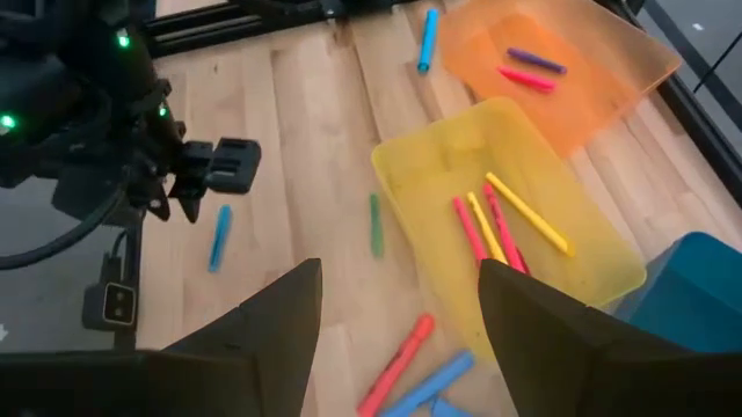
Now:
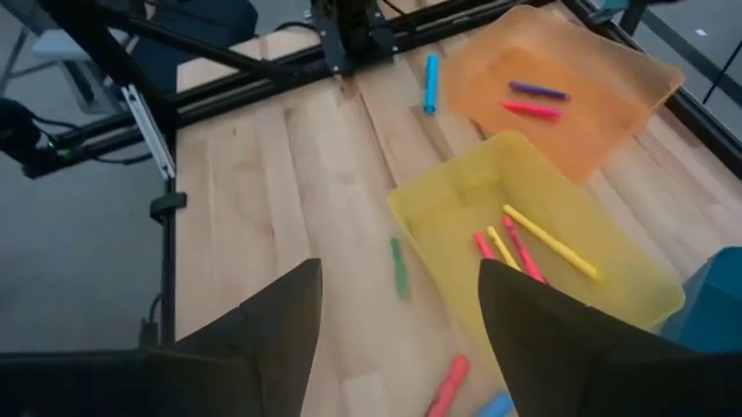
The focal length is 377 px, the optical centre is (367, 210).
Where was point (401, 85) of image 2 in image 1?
[397, 38]
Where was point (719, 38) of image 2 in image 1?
[713, 35]
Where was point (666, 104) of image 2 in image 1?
[657, 89]
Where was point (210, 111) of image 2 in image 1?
[191, 43]
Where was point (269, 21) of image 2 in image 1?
out of view
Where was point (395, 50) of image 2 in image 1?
[395, 1]
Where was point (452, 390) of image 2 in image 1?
[415, 346]
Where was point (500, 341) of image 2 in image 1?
on the gripper
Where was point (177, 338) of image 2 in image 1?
[142, 275]
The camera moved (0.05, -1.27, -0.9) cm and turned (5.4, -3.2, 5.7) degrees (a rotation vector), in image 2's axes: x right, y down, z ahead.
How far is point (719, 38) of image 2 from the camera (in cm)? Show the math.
In image 1: (713, 35)
Lens distortion: small
Without the rotation = (713, 35) rotated by (-5.4, 3.2, -5.7) degrees = (719, 34)
Shift in y = 34 - 38 = -4 px, too small to triangulate
Depth by eye: about 163.8 cm
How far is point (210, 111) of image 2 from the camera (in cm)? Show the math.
In image 1: (191, 43)
Lens distortion: small
Without the rotation = (191, 43) rotated by (-5.4, 3.2, -5.7) degrees = (208, 103)
Shift in y = 103 - 111 = -8 px, too small to triangulate
Depth by eye: about 67.5 cm
